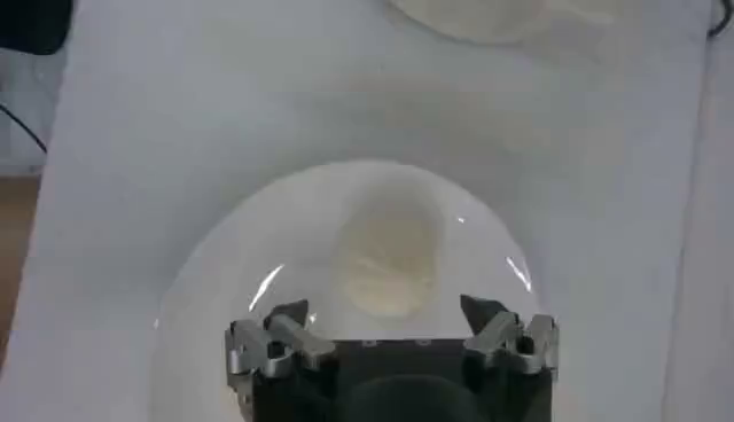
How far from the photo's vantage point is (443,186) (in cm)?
30.6

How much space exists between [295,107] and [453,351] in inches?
8.97

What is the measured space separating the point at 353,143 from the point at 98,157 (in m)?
0.183

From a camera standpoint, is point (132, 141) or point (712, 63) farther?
point (712, 63)

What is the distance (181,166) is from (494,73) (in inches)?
10.98

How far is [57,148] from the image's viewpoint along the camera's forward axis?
250 millimetres

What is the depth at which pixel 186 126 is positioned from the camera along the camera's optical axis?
0.272 m

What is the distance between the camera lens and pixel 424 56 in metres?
0.324

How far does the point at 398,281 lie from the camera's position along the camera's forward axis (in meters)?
0.308

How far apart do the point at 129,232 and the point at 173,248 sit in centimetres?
3.1

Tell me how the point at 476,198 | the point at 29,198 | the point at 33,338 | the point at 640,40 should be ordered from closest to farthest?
the point at 33,338, the point at 476,198, the point at 640,40, the point at 29,198

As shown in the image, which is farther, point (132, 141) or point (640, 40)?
point (640, 40)

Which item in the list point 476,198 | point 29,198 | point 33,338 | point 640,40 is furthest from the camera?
point 29,198

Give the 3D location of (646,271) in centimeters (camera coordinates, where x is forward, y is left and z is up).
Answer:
(38.7, -29.0, -5.7)

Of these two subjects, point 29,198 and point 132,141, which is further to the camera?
point 29,198

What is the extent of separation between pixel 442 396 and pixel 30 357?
28.3cm

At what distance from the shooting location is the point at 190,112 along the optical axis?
0.272 meters

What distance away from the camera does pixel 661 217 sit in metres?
0.395

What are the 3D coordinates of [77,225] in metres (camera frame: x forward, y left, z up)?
(0.252, 0.199, -0.006)

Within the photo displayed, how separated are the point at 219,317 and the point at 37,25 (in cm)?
70.4

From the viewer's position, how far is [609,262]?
37.5 centimetres

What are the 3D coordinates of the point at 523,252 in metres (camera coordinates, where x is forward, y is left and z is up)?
(0.347, -0.143, -0.034)

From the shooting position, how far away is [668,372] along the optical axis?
0.394 metres
